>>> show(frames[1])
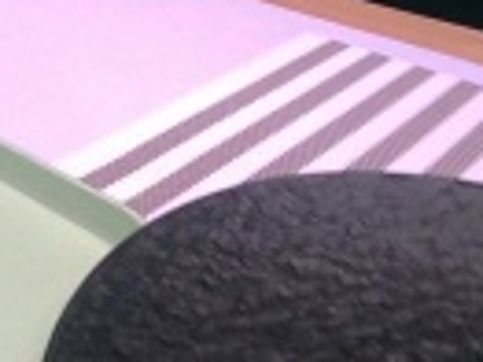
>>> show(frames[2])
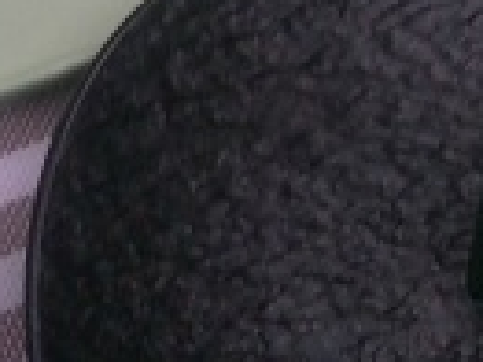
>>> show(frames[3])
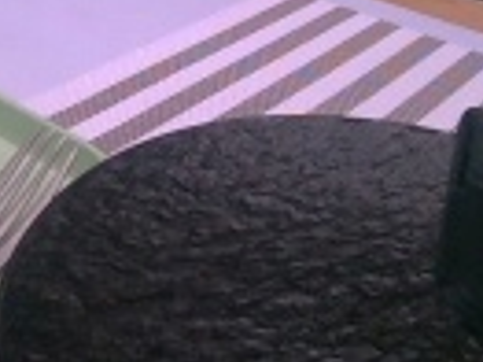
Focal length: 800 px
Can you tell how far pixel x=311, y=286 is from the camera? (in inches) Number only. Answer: 9.3
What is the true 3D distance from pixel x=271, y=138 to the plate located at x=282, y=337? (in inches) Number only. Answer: 3.0
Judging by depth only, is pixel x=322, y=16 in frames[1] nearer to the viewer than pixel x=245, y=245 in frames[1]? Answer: no
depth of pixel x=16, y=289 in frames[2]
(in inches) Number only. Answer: 7.1
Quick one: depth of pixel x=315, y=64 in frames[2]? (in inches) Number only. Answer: 8.5
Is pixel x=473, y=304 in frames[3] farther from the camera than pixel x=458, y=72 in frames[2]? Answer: no
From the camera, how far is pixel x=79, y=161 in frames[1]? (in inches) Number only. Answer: 12.4
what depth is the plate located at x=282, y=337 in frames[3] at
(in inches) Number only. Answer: 8.6
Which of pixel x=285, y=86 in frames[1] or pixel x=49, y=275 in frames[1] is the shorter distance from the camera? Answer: pixel x=49, y=275 in frames[1]
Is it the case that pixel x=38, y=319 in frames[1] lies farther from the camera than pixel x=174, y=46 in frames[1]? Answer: no
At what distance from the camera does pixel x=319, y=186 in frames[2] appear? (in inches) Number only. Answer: 8.2
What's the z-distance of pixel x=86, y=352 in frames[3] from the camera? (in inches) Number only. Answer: 7.6
